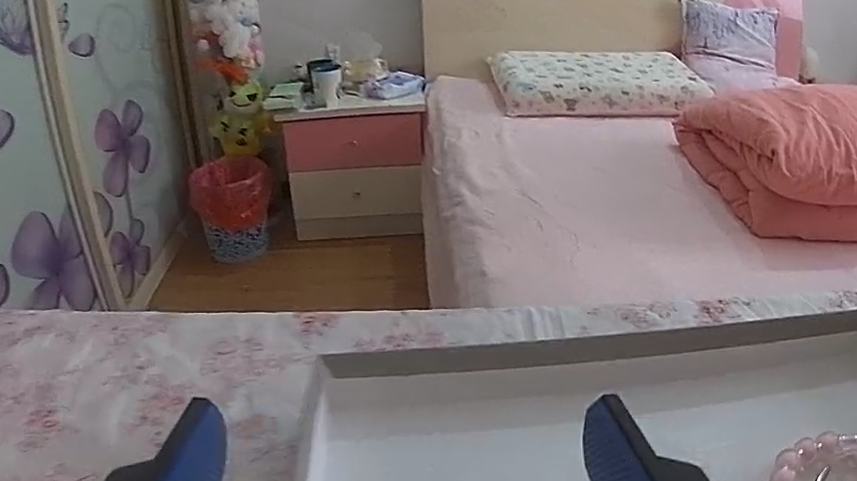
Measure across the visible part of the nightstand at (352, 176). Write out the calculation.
Real size ≈ 47.0 cm
Opposite edges: (348, 94), (356, 236)
Size in the image = √((356 - 348)² + (236 - 94)²) = 142 px
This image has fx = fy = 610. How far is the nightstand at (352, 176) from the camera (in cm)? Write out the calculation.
Distance from the camera = focal length · real size / size in the image = 610 · 47.0 / 142 = 201.9 cm
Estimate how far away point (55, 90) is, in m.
1.270
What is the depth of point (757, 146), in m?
1.054
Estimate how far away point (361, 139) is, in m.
1.898
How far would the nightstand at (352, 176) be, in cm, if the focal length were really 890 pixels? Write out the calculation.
Distance from the camera = focal length · real size / size in the image = 890 · 47.0 / 142 = 294.6 cm
